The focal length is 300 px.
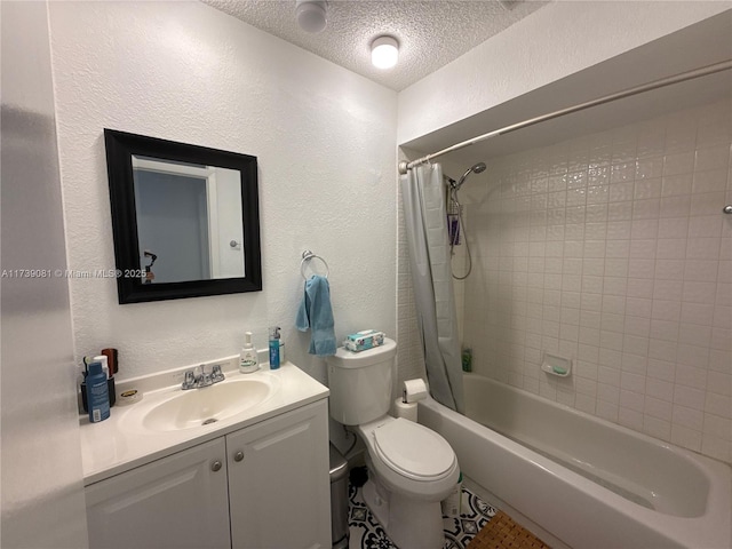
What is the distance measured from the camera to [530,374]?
208cm

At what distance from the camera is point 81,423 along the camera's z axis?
0.97m

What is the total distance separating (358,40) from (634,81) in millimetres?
1182

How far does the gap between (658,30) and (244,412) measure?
187cm

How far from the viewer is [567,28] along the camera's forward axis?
1153mm

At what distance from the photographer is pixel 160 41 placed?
1146 millimetres

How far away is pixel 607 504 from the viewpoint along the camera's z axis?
117cm

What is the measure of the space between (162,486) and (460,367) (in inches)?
59.0

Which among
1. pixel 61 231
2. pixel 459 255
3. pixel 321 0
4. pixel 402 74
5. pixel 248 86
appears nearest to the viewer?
pixel 61 231

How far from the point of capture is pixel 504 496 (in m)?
1.51

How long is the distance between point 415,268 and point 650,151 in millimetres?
1352

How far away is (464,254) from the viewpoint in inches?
93.6

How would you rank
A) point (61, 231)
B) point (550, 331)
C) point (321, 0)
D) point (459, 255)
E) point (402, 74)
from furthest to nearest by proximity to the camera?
point (459, 255)
point (550, 331)
point (402, 74)
point (321, 0)
point (61, 231)

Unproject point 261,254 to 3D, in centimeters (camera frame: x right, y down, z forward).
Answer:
(-49, -9, 142)

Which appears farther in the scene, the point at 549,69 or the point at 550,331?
the point at 550,331

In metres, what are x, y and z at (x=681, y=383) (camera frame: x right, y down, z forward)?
(1.58, 0.55, 1.51)

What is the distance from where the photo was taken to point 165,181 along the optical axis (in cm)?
118

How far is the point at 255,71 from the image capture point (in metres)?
1.37

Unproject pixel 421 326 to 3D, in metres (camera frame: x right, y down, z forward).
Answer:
(0.35, 0.33, 1.90)

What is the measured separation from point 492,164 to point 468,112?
2.82ft

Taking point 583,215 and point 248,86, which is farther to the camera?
point 583,215

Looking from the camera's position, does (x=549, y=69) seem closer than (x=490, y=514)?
Yes

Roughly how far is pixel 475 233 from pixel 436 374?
3.73ft
